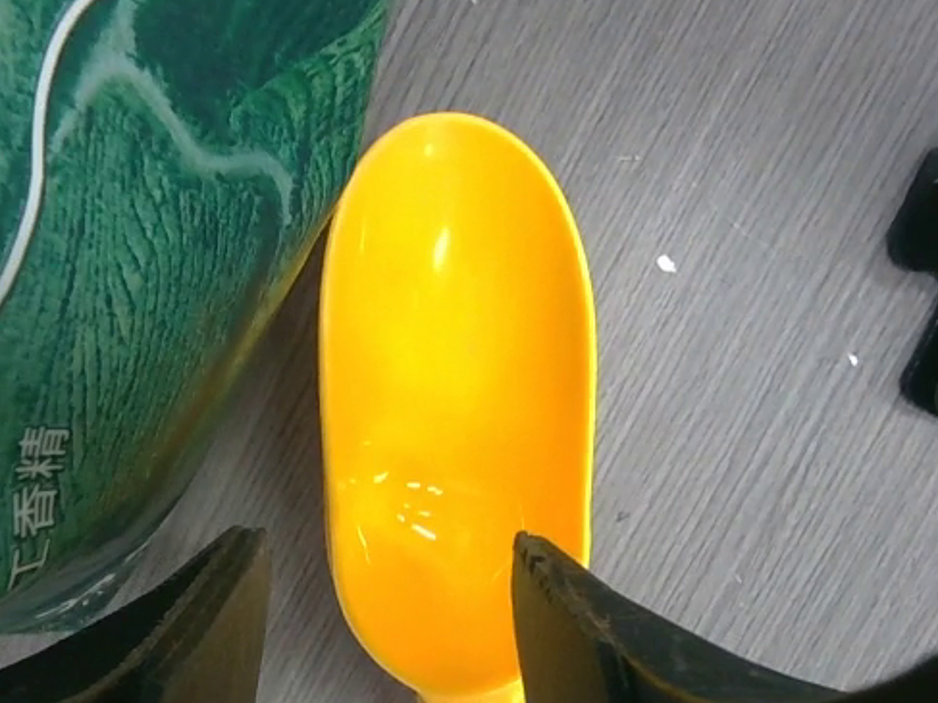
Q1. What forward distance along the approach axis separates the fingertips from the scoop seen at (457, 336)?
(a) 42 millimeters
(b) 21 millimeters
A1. (a)

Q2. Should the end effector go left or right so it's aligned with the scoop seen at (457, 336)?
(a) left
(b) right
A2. (b)

